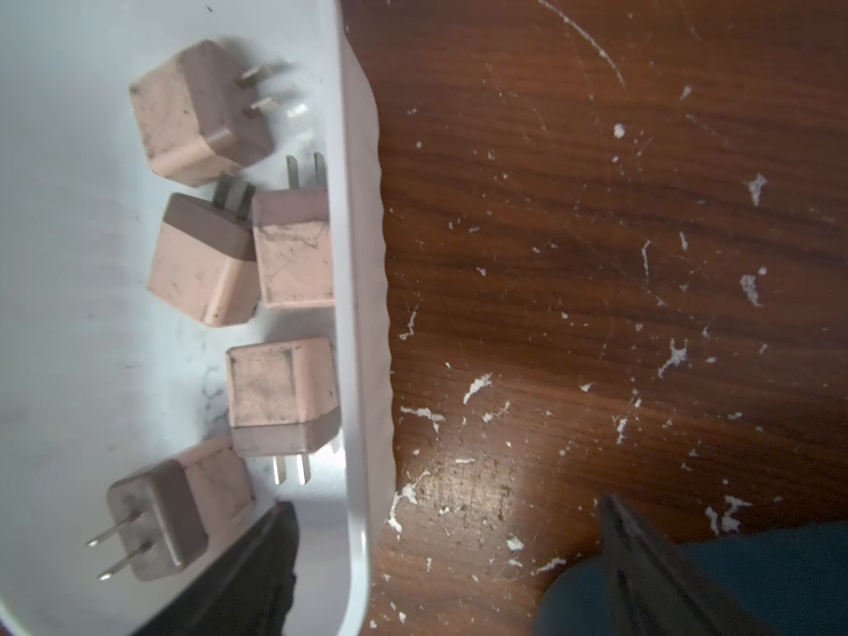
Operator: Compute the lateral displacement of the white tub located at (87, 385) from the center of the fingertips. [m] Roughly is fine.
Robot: Something like 0.17 m left.
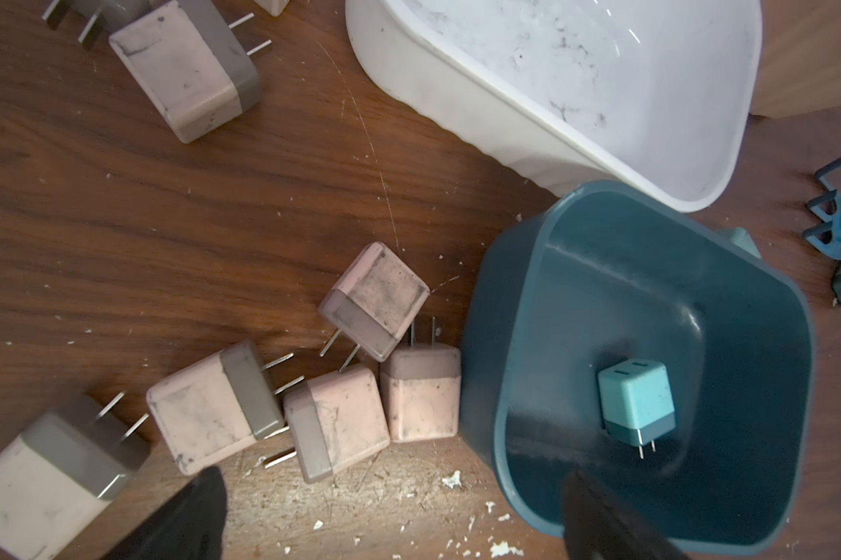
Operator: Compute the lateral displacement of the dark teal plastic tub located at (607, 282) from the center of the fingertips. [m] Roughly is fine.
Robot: Something like 0.16 m right.
